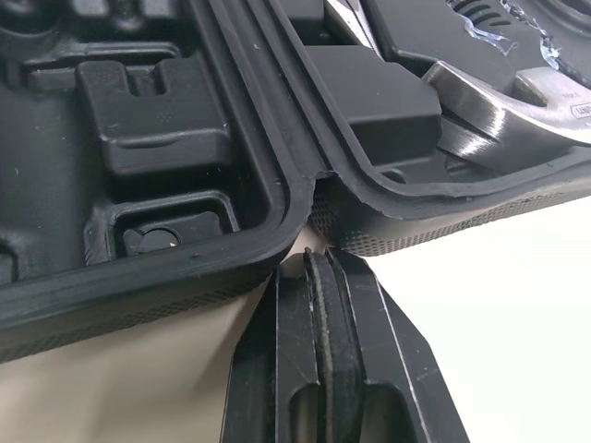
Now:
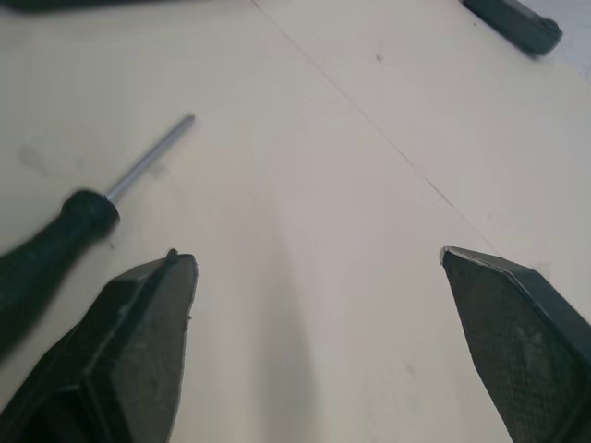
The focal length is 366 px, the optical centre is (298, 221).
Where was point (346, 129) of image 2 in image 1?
out of view
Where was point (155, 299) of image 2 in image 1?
on the gripper
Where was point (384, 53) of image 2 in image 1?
out of view
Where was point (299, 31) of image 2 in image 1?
out of view
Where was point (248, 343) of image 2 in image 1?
out of view
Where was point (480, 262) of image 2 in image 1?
on the gripper
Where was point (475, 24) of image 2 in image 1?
out of view
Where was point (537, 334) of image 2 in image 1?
on the gripper
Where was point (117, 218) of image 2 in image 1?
out of view
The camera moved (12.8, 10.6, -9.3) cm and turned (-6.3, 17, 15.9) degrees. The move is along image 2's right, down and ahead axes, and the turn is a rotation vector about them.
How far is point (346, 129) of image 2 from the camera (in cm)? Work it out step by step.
Match in image 1: out of view, so can't triangulate
Depth by eye ≈ 24.1 cm
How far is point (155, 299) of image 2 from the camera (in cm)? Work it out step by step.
Match in image 1: it moves with the camera, so can't triangulate
Depth by eye ≈ 6.9 cm
